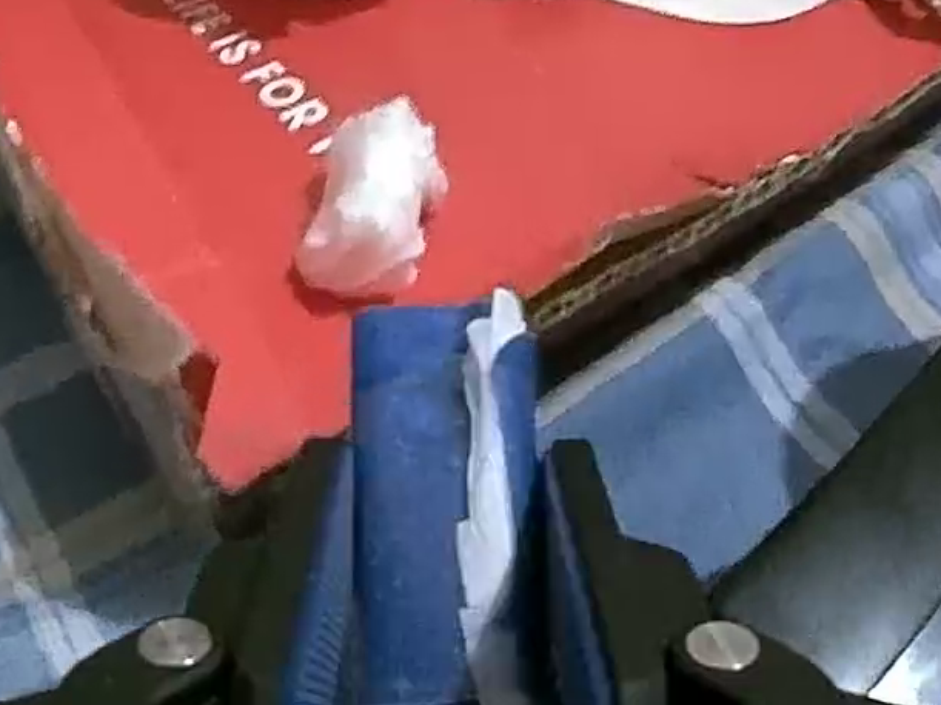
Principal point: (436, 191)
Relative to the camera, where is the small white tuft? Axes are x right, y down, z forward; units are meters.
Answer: (-0.015, -0.008, 0.203)
